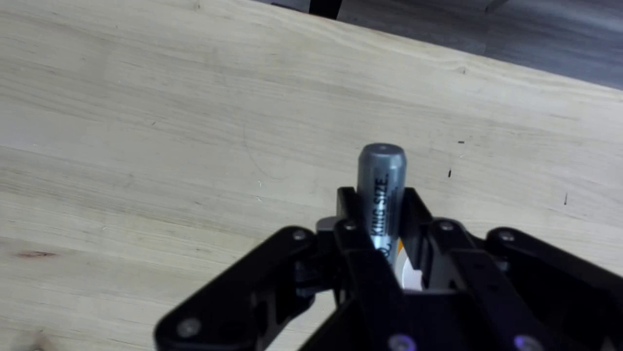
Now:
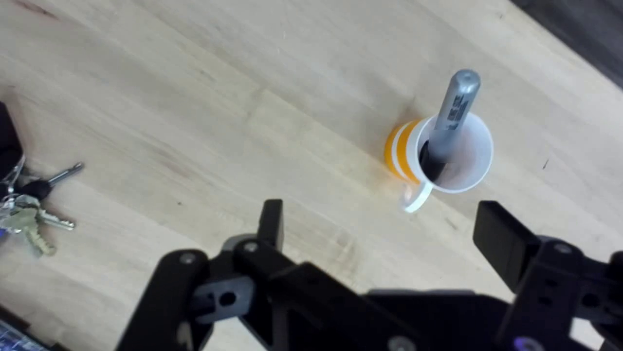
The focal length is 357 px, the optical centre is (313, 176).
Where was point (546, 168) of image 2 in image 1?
[568, 203]
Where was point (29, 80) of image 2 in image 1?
[53, 318]
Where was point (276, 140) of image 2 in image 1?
hidden
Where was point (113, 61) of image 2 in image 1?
[117, 272]
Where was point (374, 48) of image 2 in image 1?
[348, 158]
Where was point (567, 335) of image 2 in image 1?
on the gripper
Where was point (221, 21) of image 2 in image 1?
[197, 195]
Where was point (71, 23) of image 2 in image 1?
[69, 254]
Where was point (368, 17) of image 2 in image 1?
[332, 132]
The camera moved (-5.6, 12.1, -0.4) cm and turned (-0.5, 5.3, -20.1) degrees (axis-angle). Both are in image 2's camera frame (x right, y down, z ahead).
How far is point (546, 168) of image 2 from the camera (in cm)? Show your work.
Match in image 1: (568, 203)
Lens distortion: small
Without the rotation = (568, 203) rotated by (0.5, -5.3, 20.1) degrees = (499, 274)
Parallax in y = 274 - 168 = 106 px
Pixels from centre = 274 - 176 = 98 px
Depth = (focal length × move down - pixels from centre × move ahead) / parallax = (357 × 12.1 - 98 × (-0.4)) / 106 = (4319.7 - (-39.2)) / 106 = 4358.9 / 106 = 41.1 cm
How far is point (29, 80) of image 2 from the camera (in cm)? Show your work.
Match in image 1: (53, 318)
Lens distortion: small
Without the rotation = (53, 318) rotated by (0.5, -5.3, 20.1) degrees = (-37, 214)
Parallax in y = 214 - 80 = 134 px
Pixels from centre = 214 - 176 = 38 px
Depth = (focal length × move down - pixels from centre × move ahead) / parallax = (357 × 12.1 - 38 × (-0.4)) / 134 = (4319.7 - (-15.2)) / 134 = 4334.9 / 134 = 32.3 cm
